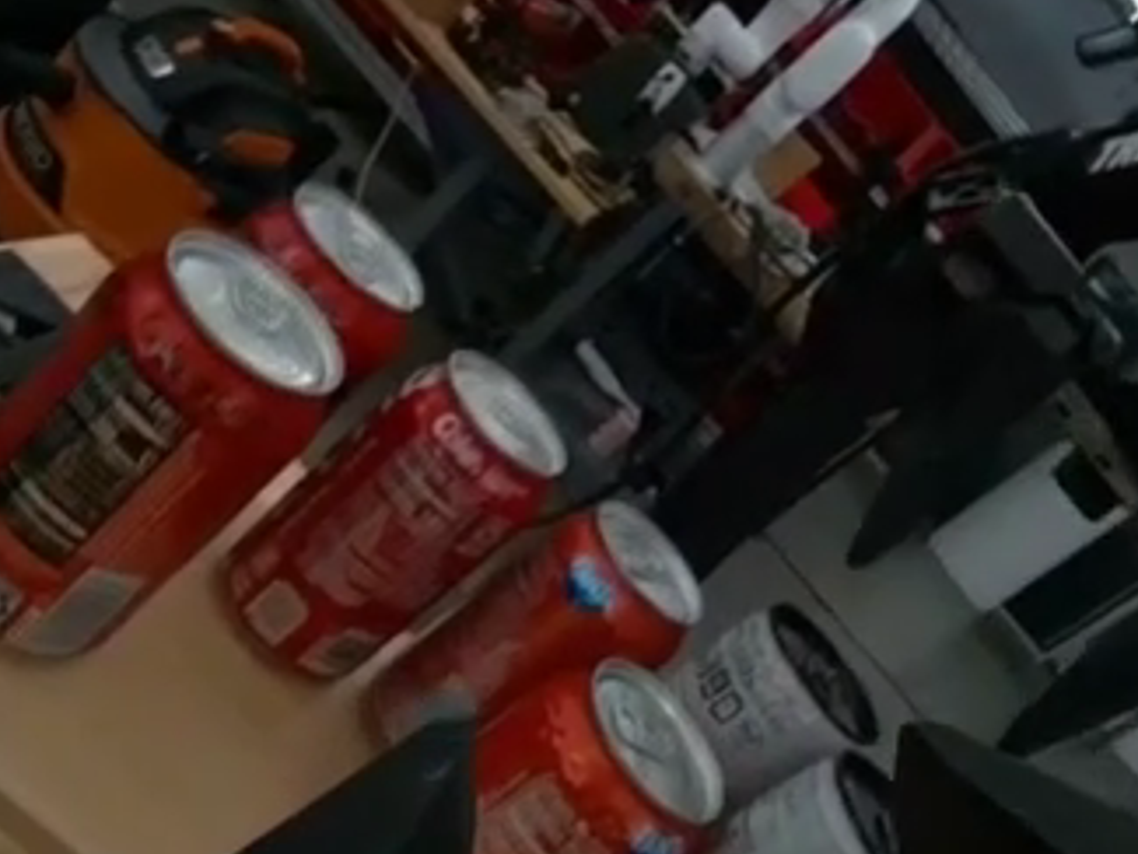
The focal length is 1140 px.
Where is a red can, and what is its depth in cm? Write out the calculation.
Position in the image: (390, 523)
Opposite edges: (263, 644), (526, 397)
Size in the image = √((526 - 263)² + (644 - 397)²) = 361 px
Physical size ≈ 12.6 cm
Distance from the camera = focal length · physical size / size in the image = 1140 · 12.6 / 361 = 39.8 cm
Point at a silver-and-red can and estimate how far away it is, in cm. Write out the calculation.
Position in the image: (313, 232)
Opposite edges: (293, 198), (400, 345)
Size in the image = √((400 - 293)² + (345 - 198)²) = 182 px
Physical size ≈ 5.7 cm
Distance from the camera = focal length · physical size / size in the image = 1140 · 5.7 / 182 = 35.7 cm
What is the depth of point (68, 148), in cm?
192.3
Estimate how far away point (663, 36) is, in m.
2.706
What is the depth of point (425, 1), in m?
2.414
